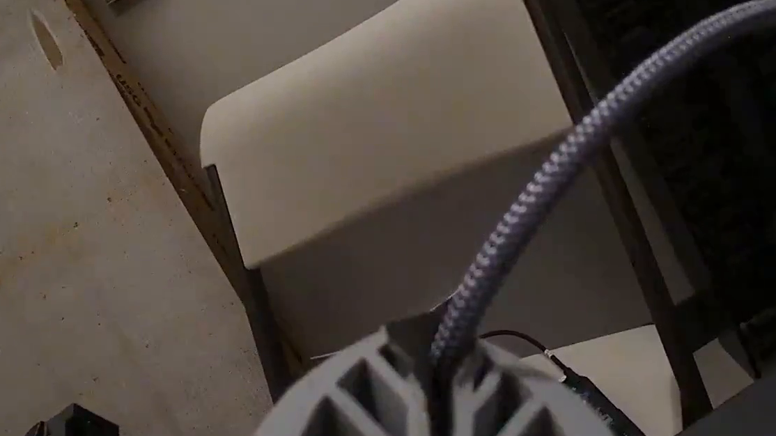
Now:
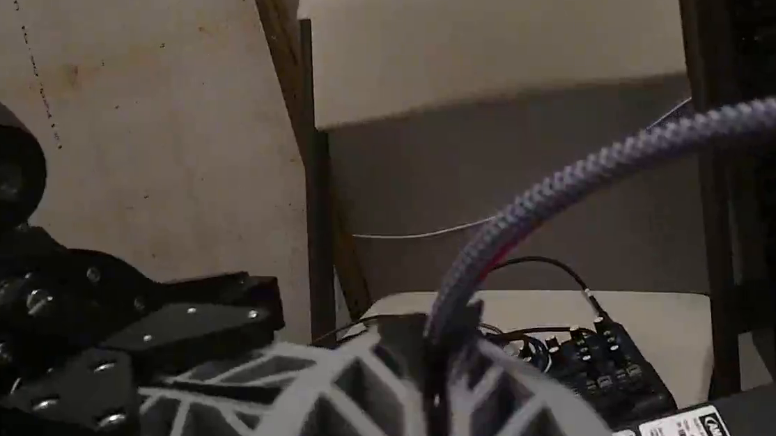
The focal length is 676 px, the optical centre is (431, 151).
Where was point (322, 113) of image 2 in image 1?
[248, 252]
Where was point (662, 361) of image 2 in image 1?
[630, 403]
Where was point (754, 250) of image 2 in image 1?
[693, 263]
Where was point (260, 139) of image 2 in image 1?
[193, 291]
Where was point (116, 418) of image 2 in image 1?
out of view
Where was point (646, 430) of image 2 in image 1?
out of view
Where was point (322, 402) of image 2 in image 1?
on the gripper
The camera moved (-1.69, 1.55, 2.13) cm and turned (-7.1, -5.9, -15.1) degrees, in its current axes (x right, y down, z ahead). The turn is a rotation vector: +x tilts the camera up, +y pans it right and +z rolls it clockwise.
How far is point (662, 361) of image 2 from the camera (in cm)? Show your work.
In image 1: (630, 403)
Lens distortion: small
Corrected for the turn = (630, 403) rotated by (7.1, 5.9, 15.1) degrees = (635, 369)
Shift in x = 635 − 662 = -27 px
Pixels from centre = 635 − 431 = 204 px
Depth = (focal length × move right − pixels from centre × move ahead) / shift = (676 × (-1.69) − 204 × 2.13) / (-27) = (-1142.44 − 434.52) / (-27) = -1576.96 / (-27) = 58.4 cm
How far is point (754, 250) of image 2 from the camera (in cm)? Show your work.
In image 1: (693, 263)
Lens distortion: too large to triangulate
Depth by eye ≈ 102.3 cm
